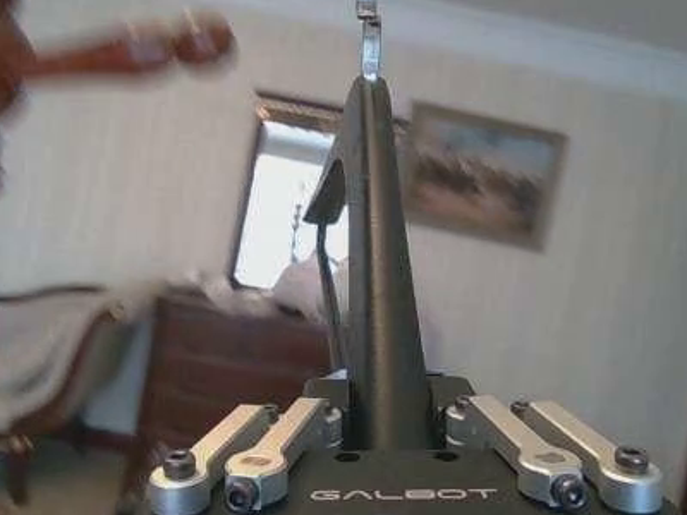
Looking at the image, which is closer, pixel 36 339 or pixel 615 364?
pixel 36 339

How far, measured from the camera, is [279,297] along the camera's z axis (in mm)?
3075

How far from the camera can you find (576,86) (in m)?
3.42

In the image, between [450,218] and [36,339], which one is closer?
[36,339]

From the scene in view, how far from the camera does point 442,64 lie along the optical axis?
133.41 inches

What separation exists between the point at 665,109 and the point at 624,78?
0.27m

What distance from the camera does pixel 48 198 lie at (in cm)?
334.0

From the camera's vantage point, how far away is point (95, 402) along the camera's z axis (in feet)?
11.10

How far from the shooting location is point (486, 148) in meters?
3.42

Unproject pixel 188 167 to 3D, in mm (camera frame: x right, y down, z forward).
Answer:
(-772, -450, 3361)

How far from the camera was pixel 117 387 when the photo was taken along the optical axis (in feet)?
11.11

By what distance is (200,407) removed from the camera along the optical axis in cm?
292.7

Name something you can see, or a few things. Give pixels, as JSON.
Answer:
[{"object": "slim black shoulder-shaped hanger", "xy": [376, 282]}]

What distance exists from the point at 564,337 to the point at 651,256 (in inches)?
24.38

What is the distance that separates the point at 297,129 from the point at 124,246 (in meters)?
1.04

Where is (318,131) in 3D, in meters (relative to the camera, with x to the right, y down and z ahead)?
(-0.121, -0.624, 3.329)

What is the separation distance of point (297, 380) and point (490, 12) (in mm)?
2015
